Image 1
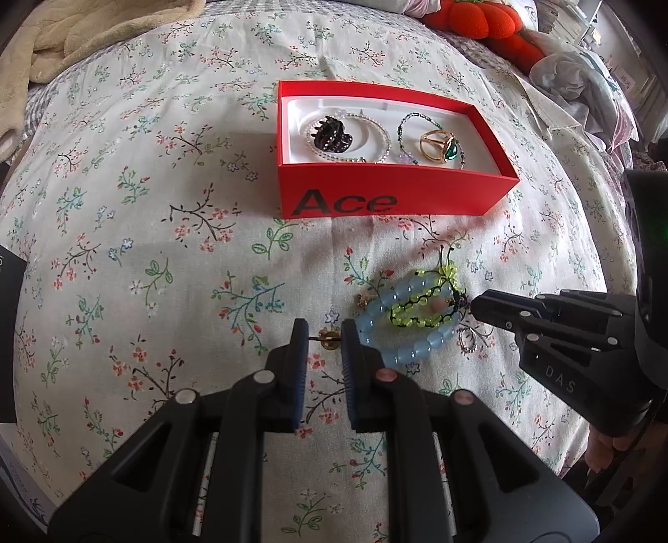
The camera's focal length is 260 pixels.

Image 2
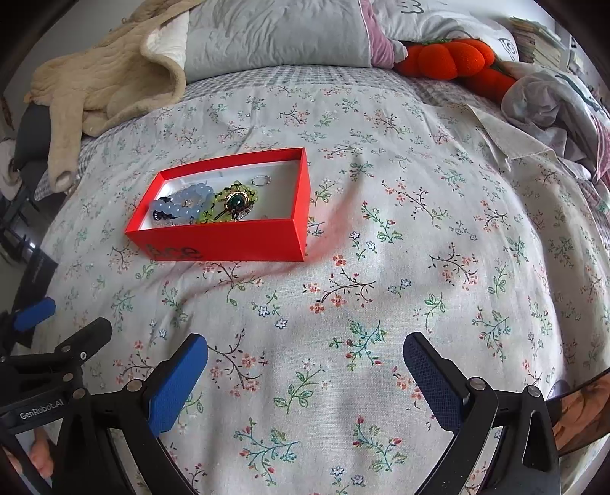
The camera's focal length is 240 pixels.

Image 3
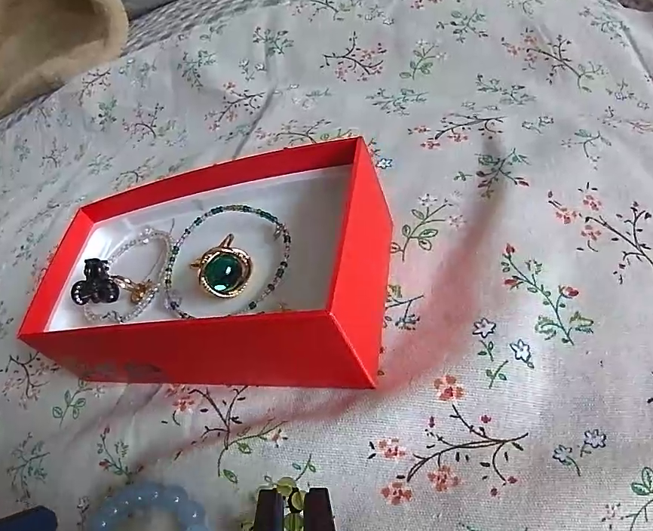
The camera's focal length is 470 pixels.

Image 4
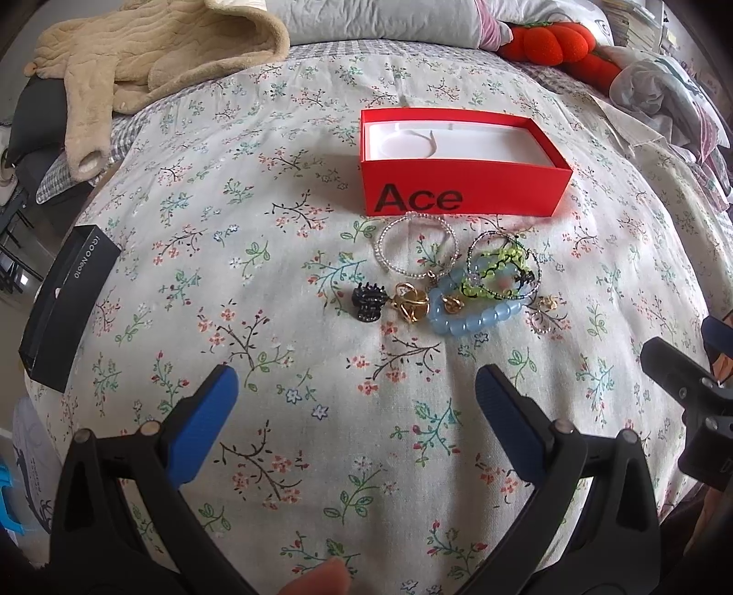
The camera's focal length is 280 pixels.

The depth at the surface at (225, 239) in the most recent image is 220 mm.
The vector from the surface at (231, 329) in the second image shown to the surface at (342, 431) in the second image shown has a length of 119 mm.
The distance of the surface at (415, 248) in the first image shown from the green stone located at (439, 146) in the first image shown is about 77 mm.
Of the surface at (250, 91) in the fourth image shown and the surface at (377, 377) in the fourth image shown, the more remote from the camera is the surface at (250, 91) in the fourth image shown.
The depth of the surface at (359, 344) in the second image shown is 169 mm.
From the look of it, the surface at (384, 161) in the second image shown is 264 mm from the camera.
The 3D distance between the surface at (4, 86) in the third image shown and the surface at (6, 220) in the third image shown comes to 506 mm.
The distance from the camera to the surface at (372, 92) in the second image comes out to 341 mm.
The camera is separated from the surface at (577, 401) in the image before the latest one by 158 mm.
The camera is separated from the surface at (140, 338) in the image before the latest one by 177 mm.
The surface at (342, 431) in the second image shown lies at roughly 136 mm from the camera.
